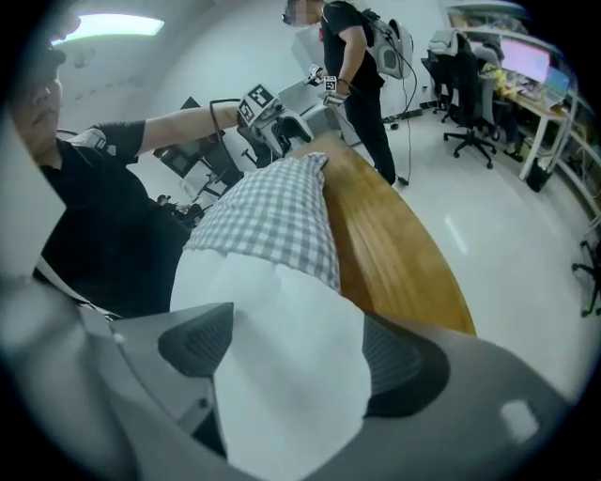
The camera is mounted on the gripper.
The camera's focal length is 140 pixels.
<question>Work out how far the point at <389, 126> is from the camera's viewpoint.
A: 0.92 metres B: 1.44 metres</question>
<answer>B</answer>
